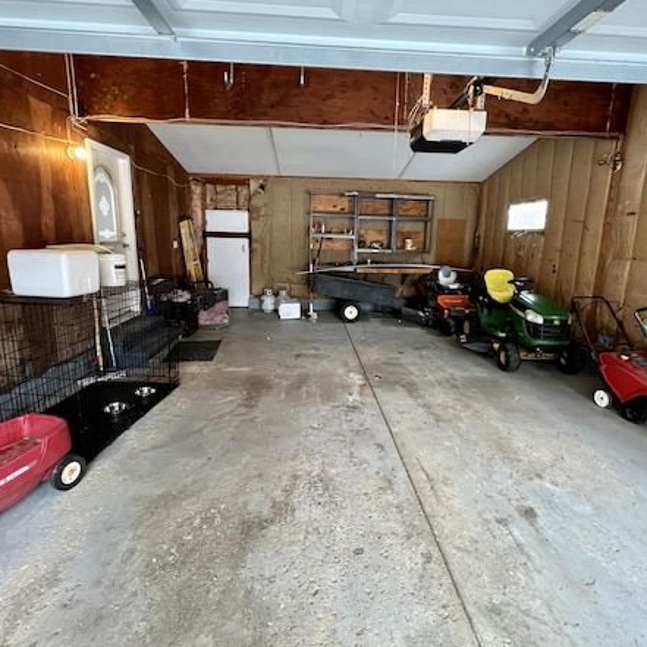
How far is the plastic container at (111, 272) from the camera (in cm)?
276.6
